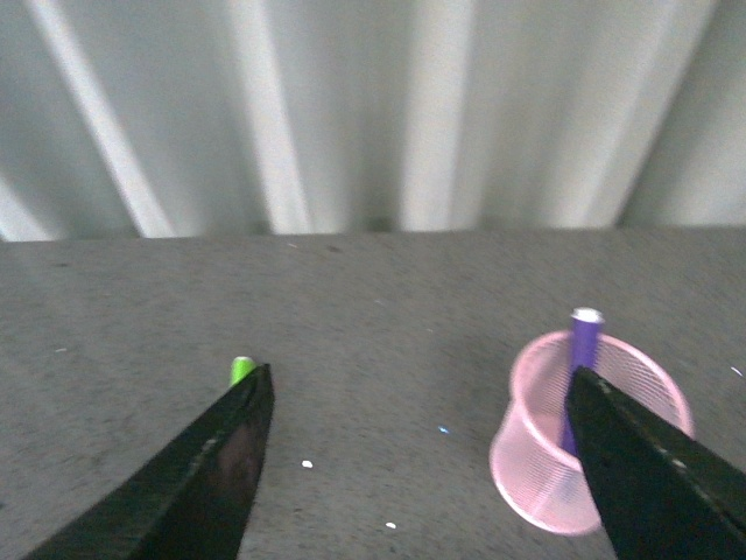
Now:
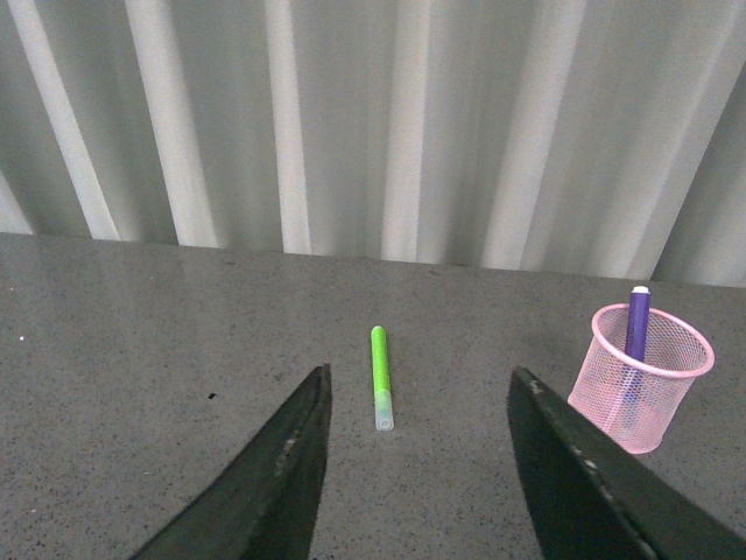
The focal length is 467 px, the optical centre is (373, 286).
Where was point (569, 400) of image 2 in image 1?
[493, 451]
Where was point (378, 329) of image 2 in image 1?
[242, 362]
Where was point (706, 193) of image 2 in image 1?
[688, 106]
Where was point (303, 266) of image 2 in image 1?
[164, 257]
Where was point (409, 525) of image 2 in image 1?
out of view
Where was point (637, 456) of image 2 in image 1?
[579, 538]
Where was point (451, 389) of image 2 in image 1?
[335, 449]
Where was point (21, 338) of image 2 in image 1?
out of view
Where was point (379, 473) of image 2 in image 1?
out of view
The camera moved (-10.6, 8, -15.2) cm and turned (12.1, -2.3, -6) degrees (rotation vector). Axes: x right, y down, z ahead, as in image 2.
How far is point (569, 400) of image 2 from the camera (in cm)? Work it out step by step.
Same point in image 1: (493, 451)
Lens distortion: small
Without the rotation = (493, 451) rotated by (-12.1, 2.3, 6) degrees = (502, 590)
Shift in y = 590 - 400 = 190 px
Pixels from centre = 590 - 286 = 304 px
Depth = (focal length * move down - pixels from centre * move ahead) / shift = (467 * 8 - 304 * (-15.2)) / 190 = (3736 - (-4620.8)) / 190 = 8356.8 / 190 = 44.0 cm
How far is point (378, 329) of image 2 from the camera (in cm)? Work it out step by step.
Same point in image 1: (242, 362)
Lens distortion: small
Without the rotation = (242, 362) rotated by (-12.1, 2.3, 6) degrees = (243, 453)
Shift in x = 243 - 378 = -135 px
Pixels from centre = 243 - 373 = -130 px
Depth = (focal length * move right - pixels from centre * move ahead) / shift = (467 * (-10.6) - (-130) * (-15.2)) / (-135) = (-4950.2 - 1976) / (-135) = -6926.2 / (-135) = 51.3 cm
